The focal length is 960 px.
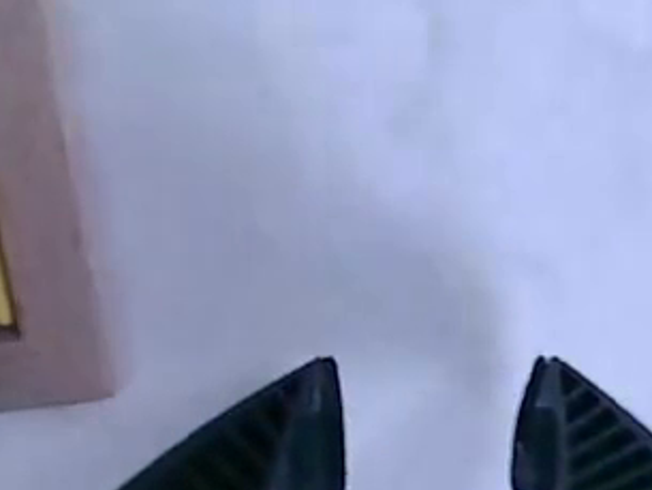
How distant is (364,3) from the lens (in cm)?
12.9

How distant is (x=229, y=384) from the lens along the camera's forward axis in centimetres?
14.0

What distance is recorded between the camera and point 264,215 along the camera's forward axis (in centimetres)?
13.5

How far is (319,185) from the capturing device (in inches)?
5.26

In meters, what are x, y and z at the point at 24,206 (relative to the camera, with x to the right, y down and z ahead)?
(-0.038, -0.005, 0.127)

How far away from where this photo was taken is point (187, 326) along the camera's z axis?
13.8cm

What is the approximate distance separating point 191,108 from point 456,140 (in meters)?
0.036

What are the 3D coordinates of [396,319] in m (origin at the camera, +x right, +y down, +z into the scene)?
(0.010, 0.011, 0.137)

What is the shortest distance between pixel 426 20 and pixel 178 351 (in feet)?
0.189

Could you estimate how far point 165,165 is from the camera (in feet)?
0.440

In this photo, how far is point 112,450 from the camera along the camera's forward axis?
141 mm

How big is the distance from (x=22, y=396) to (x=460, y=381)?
60mm

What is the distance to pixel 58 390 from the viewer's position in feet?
0.435

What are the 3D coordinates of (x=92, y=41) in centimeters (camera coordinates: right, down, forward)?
(-3.0, -2.6, 13.1)

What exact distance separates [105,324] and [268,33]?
0.150 feet

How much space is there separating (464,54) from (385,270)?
0.031 meters

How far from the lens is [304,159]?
0.133 metres

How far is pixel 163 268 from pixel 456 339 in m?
0.042
